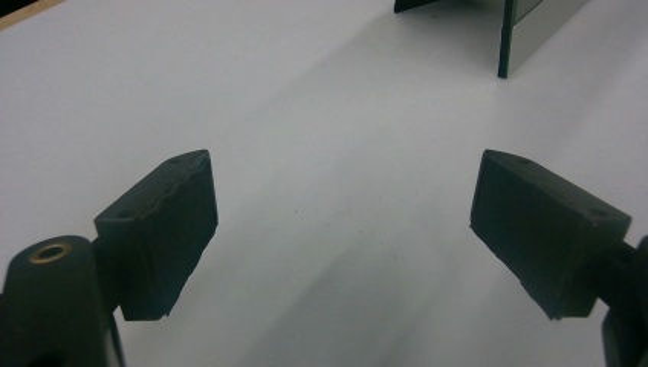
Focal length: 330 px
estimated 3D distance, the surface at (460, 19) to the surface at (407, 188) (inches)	6
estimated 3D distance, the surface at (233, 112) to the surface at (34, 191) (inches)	5
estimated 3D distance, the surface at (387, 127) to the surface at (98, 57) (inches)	9
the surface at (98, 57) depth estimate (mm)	252
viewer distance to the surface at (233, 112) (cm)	20
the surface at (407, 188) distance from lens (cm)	15
